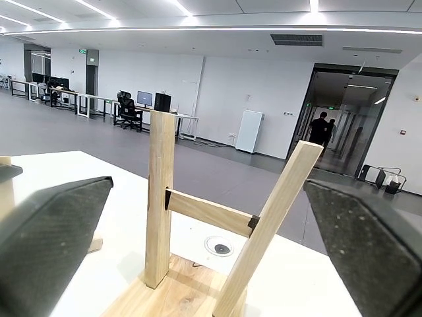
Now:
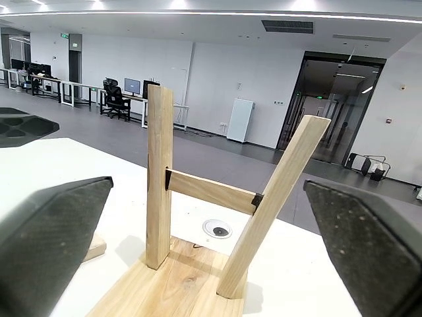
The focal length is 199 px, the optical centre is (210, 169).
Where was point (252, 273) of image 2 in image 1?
[251, 293]
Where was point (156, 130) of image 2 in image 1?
[157, 153]
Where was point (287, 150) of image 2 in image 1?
[282, 174]
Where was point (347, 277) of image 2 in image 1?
on the gripper
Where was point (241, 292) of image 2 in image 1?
[238, 315]
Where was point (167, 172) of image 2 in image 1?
[166, 192]
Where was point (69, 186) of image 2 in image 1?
on the gripper
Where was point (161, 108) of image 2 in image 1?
[161, 133]
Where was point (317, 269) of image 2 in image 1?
[320, 292]
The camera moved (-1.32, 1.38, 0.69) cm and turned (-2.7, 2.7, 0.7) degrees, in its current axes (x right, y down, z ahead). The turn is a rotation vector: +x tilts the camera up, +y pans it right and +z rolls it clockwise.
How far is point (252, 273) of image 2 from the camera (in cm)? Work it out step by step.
In image 1: (251, 293)
Lens distortion: small
With the camera's turn undone = (251, 293) rotated by (2.7, -2.7, -0.7) degrees = (242, 279)
Disparity in x = 242 − 252 = -10 px
Pixels from centre = 242 − 210 = 32 px
Depth = (focal length × move right − pixels from centre × move ahead) / disparity = (199 × (-1.32) − 32 × 0.69) / (-10) = (-262.68 − 22.08) / (-10) = -284.76 / (-10) = 28.5 cm
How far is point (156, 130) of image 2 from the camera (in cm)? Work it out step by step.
In image 1: (157, 153)
Lens distortion: small
With the camera's turn undone = (157, 153) rotated by (2.7, -2.7, -0.7) degrees = (146, 144)
Disparity in y = 144 − 130 = 14 px
Pixels from centre = 144 − 169 = -25 px
Depth = (focal length × move down − pixels from centre × move ahead) / disparity = (199 × 1.38 − (-25) × 0.69) / 14 = (274.62 − (-17.25)) / 14 = 291.87 / 14 = 20.8 cm
